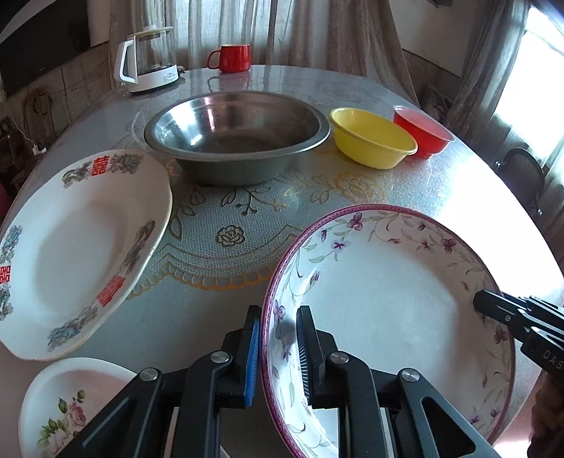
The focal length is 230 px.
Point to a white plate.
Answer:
[78,251]

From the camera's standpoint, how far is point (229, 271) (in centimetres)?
15.1

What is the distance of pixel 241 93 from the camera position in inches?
9.50

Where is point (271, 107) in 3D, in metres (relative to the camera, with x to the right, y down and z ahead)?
(-0.011, -0.142, 0.246)

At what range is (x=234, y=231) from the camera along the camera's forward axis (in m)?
0.173

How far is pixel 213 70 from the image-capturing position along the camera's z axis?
1.825ft

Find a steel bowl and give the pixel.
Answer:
(238, 137)

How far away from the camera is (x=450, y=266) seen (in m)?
0.161

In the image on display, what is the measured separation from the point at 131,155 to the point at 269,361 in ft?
0.658

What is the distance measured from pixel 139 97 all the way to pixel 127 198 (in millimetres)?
413

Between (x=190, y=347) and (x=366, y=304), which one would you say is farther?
(x=366, y=304)

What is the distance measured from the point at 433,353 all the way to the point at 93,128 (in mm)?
564

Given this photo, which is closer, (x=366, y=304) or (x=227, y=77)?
(x=366, y=304)

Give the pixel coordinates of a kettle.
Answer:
[147,59]

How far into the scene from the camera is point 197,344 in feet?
0.381

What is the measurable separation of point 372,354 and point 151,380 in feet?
0.388

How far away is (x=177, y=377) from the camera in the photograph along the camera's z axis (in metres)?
0.066

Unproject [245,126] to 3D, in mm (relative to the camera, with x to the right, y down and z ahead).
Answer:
(-41, -119, 248)

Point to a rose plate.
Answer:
[67, 406]

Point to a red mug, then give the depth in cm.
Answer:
[234,57], 49.9 cm

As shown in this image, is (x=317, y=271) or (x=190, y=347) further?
(x=317, y=271)

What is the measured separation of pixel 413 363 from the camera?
114mm
